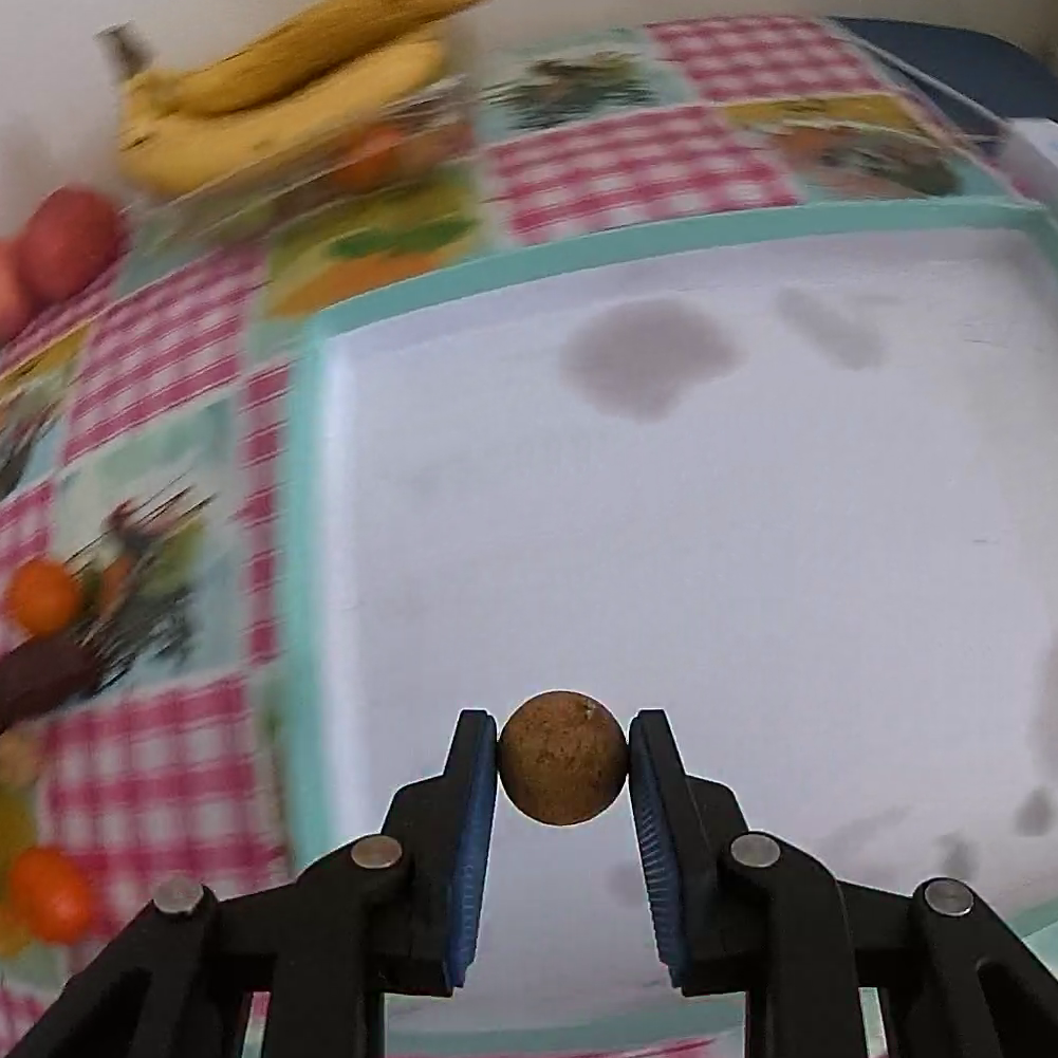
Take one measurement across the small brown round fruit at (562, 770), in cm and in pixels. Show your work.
True size ≈ 2.5 cm
Edge pixels: (562, 690), (562, 827)
Size in the image = 827 − 690 = 137 px
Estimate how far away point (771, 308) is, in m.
0.207
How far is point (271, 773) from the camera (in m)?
0.186
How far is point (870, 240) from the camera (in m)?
0.197
